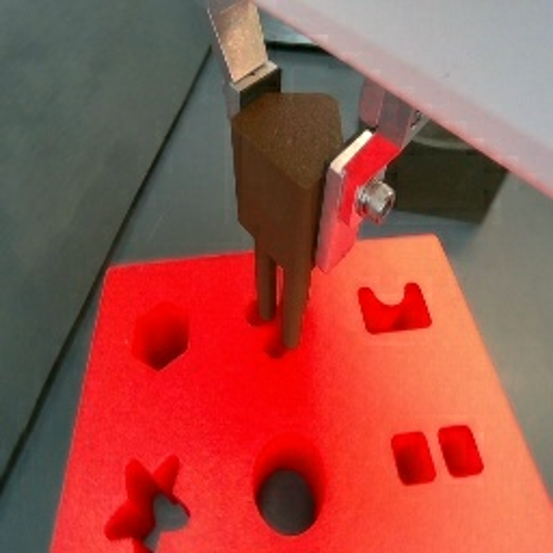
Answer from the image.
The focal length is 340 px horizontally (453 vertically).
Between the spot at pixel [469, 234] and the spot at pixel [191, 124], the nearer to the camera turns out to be the spot at pixel [469, 234].
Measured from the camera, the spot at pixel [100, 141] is 30 cm away.
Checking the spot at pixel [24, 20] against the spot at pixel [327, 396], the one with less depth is the spot at pixel [327, 396].
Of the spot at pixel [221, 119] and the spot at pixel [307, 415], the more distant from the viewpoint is the spot at pixel [221, 119].
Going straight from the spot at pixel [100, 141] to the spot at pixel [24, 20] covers 9 cm.
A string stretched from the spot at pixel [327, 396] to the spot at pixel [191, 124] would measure 30 cm.
